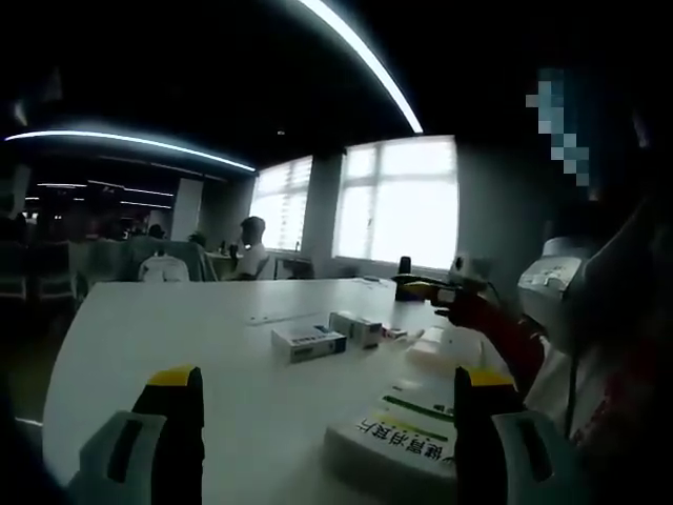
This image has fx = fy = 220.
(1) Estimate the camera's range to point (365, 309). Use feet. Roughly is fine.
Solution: ~3 feet
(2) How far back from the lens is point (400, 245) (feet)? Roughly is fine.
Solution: ~9 feet
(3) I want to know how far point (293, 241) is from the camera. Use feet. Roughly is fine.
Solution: ~13 feet
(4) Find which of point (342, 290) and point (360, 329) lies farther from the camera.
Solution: Point (342, 290)
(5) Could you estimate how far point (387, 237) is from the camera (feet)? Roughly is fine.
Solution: ~9 feet
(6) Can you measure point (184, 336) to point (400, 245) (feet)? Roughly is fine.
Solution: ~9 feet
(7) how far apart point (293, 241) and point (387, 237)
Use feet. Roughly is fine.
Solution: ~6 feet
